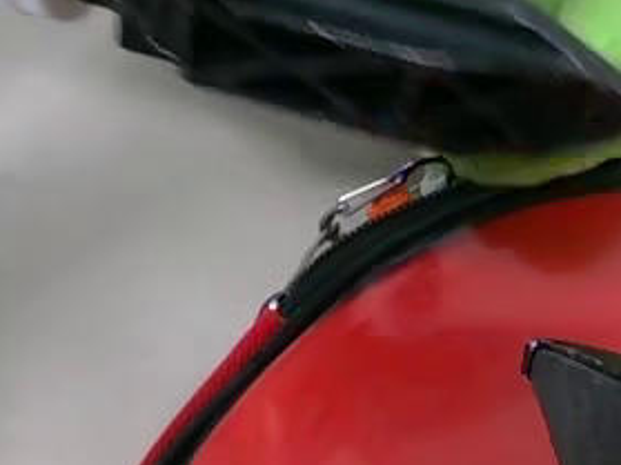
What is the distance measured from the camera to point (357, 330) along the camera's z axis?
17.7cm

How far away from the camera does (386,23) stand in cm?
13.9

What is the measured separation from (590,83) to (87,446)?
12.0 cm

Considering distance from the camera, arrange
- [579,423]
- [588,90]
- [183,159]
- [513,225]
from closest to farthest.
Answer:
[579,423], [588,90], [513,225], [183,159]

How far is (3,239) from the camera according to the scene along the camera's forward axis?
232 mm

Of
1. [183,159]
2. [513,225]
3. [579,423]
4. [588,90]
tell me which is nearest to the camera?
[579,423]

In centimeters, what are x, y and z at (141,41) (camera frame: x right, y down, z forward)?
(-3.4, -3.9, 17.8)

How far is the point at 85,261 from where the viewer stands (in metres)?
0.223

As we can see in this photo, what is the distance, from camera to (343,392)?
171mm

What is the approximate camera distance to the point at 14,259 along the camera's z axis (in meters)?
0.227

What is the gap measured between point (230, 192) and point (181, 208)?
13 millimetres

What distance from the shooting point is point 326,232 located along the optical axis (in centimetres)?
20.4

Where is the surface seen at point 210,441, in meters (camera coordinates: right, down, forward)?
(-0.019, 0.041, 0.168)

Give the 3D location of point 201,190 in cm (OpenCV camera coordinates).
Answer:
(-2.9, -1.1, 23.2)

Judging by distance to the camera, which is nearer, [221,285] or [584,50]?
[584,50]

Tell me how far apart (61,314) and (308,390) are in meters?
0.074

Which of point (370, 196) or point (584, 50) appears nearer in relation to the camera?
point (584, 50)

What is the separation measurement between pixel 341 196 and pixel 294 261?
0.062 ft

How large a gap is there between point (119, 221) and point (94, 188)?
0.016 m

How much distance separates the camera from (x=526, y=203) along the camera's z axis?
0.186 m

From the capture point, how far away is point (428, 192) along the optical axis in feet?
0.618

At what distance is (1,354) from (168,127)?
3.22 inches
